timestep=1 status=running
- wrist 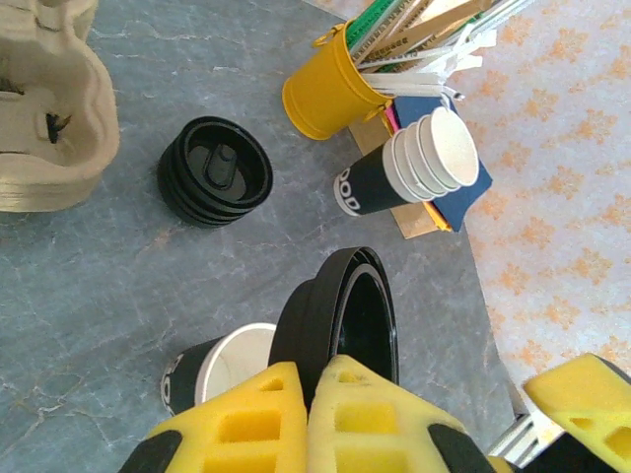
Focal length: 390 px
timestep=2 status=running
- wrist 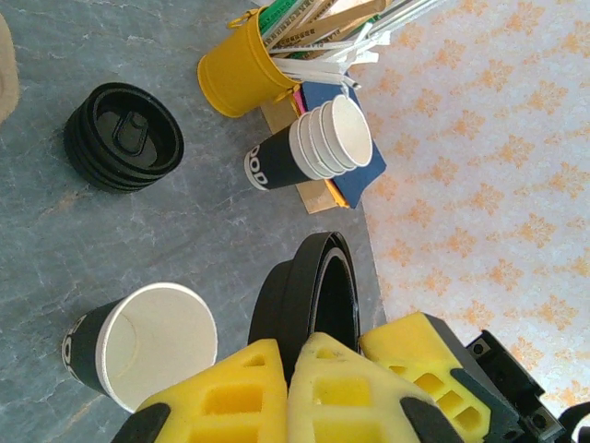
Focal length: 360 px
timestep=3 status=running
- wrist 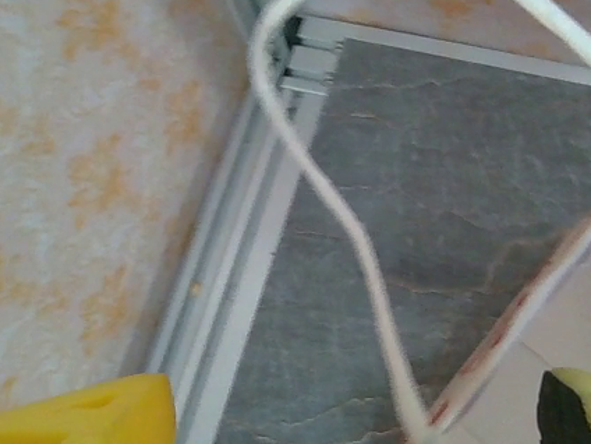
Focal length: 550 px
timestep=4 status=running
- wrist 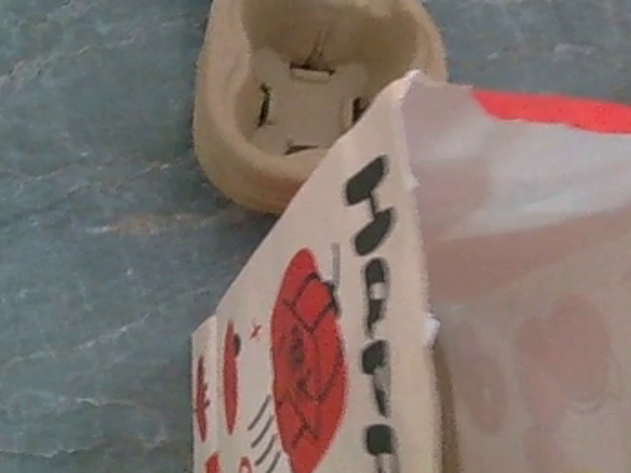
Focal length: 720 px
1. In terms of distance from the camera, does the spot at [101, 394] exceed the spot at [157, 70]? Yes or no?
no
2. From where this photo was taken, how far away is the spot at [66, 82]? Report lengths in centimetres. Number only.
36.4
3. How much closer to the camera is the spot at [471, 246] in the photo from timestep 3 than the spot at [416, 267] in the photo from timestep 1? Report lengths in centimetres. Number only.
21.9
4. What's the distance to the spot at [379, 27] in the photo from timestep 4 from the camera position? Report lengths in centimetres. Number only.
33.6
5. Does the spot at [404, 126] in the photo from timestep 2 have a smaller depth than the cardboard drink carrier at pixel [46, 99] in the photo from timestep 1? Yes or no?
no
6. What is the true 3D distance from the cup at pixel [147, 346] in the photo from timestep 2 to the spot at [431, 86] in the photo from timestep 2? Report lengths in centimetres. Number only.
68.3
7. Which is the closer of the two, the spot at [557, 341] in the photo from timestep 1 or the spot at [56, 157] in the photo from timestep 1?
spot at [56, 157] in the photo from timestep 1
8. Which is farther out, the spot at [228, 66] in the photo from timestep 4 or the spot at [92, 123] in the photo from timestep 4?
spot at [92, 123] in the photo from timestep 4
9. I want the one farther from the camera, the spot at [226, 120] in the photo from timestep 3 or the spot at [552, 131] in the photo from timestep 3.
spot at [226, 120] in the photo from timestep 3
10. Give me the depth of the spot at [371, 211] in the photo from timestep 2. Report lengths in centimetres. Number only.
80.7
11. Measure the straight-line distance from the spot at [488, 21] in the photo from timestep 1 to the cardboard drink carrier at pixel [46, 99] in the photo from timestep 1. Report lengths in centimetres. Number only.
40.6
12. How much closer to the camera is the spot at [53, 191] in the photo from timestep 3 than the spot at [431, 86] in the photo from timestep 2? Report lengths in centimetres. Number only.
42.6
